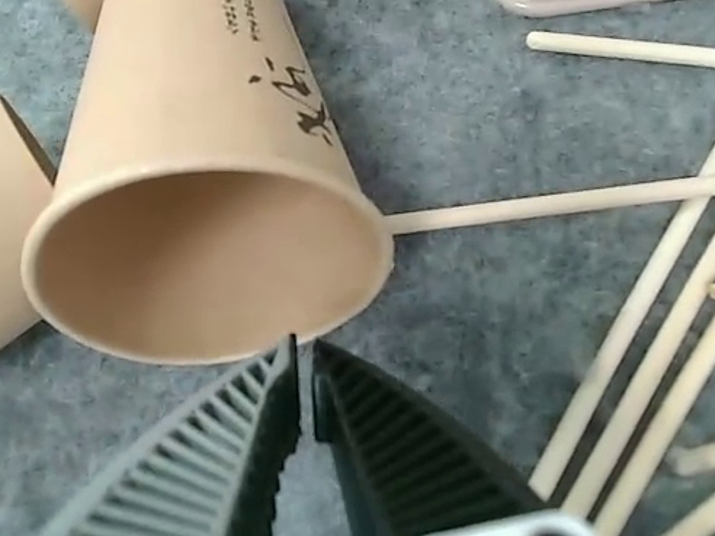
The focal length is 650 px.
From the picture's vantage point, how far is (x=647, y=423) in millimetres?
158

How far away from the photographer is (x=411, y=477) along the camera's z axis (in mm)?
90

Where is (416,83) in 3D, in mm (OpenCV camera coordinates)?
(18, -56, 196)

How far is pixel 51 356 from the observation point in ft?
0.609

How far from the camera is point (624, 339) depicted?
161 millimetres

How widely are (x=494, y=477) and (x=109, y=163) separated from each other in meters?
0.082

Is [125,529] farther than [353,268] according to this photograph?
No

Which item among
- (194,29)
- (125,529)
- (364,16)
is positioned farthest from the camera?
(364,16)

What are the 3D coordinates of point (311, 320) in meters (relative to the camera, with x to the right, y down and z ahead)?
(-0.012, 0.014, 0.171)

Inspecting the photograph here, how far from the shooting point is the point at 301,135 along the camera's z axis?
129 mm

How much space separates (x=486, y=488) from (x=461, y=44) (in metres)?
0.149

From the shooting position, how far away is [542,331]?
0.556 ft

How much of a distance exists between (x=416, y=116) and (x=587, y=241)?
61 millimetres

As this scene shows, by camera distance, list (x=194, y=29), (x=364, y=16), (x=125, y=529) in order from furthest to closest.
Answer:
1. (x=364, y=16)
2. (x=194, y=29)
3. (x=125, y=529)

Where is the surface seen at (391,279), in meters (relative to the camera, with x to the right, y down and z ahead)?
(0.009, 0.003, 0.180)

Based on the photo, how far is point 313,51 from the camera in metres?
0.206

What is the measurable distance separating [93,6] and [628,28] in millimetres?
155

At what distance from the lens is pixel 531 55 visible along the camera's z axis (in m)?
0.193

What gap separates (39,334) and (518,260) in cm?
13.5

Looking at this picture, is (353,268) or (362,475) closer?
(362,475)

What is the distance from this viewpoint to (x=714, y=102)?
0.580ft

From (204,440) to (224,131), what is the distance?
0.055 metres
